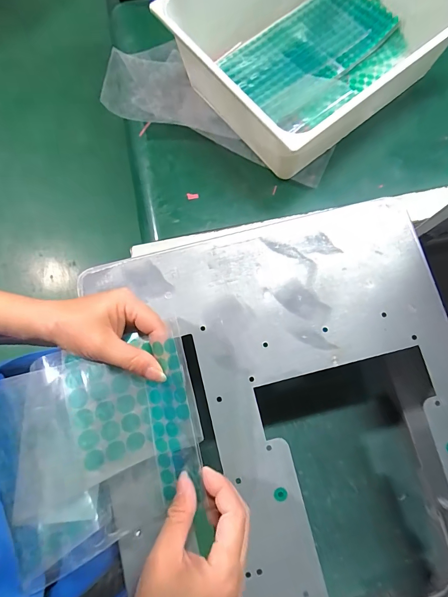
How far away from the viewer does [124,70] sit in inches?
20.87

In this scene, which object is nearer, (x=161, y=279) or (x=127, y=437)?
(x=127, y=437)

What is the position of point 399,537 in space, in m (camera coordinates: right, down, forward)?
(0.216, 0.294, 0.399)

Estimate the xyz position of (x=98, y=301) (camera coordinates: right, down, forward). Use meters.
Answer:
(-0.099, 0.003, 0.265)

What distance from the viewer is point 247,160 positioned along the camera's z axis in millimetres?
506

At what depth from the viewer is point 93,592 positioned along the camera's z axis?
281mm

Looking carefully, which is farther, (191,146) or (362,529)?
(191,146)

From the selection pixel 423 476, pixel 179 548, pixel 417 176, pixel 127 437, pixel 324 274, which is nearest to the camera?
pixel 179 548

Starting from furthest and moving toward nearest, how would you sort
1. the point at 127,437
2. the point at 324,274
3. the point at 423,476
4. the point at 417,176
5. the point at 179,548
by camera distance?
the point at 417,176 > the point at 423,476 > the point at 324,274 > the point at 127,437 > the point at 179,548

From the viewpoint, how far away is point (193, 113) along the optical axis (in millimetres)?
515

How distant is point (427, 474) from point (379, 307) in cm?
23.9

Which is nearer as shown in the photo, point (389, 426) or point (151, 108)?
point (389, 426)

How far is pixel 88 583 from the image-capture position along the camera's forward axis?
0.925 ft

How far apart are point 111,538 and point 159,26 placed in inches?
31.04

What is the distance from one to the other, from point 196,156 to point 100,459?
42.7cm

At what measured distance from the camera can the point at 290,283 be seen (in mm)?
327

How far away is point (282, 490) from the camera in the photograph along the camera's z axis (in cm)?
29.2

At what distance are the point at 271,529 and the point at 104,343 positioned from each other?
0.712ft

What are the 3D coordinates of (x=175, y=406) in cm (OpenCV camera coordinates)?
(-3.8, 8.5, 26.1)

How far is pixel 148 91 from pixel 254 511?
57.5 centimetres

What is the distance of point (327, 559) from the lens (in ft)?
1.301

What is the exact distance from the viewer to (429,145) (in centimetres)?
49.7
